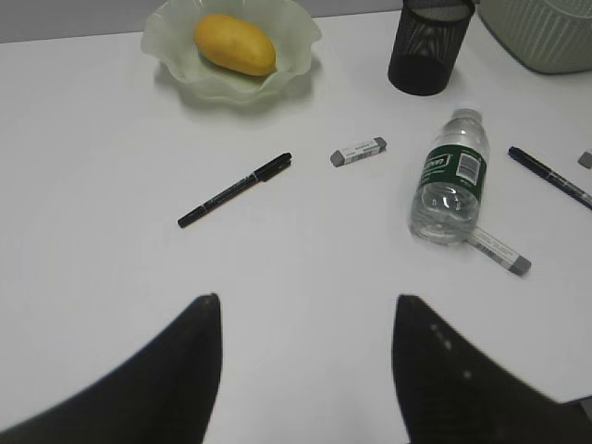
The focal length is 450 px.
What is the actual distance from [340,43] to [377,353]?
0.450 meters

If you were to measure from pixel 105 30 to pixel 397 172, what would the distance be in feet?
1.470

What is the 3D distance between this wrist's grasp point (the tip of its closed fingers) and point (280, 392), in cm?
25.4

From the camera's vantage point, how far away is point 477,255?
43.3 centimetres

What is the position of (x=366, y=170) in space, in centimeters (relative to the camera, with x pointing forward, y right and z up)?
(49.7, 7.6, 3.8)

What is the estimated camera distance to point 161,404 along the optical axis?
0.248 ft

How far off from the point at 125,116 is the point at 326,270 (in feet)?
1.004

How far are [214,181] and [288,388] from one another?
0.224 meters

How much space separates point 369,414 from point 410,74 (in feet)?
1.301

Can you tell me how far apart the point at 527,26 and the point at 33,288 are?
641 millimetres

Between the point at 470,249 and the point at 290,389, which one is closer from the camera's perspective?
the point at 290,389

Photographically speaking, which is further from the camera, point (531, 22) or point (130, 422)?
point (531, 22)

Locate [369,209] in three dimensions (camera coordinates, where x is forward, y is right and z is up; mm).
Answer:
(463, 74, -5)

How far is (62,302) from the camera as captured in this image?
38.9 cm

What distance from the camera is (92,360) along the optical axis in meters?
0.359

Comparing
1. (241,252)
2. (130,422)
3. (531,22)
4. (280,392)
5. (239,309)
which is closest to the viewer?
(130,422)

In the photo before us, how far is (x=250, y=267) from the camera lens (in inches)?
16.36

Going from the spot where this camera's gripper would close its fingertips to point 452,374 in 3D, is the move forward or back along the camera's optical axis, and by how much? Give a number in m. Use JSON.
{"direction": "back", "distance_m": 0.040}

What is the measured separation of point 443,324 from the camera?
10.0 centimetres

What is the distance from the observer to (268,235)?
0.439 m

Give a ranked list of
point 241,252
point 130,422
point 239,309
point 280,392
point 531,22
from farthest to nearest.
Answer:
1. point 531,22
2. point 241,252
3. point 239,309
4. point 280,392
5. point 130,422

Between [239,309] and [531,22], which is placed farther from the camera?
[531,22]

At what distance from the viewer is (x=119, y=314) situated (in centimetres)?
38.3

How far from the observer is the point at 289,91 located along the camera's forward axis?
579 millimetres

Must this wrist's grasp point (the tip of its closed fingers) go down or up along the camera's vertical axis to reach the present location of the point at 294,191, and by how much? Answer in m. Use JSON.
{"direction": "up", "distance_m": 0.045}

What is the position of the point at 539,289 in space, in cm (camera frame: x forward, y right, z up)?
(41.3, 21.8, -7.6)

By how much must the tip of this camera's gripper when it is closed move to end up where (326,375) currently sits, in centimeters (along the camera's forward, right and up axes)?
(23.7, 2.0, -10.2)
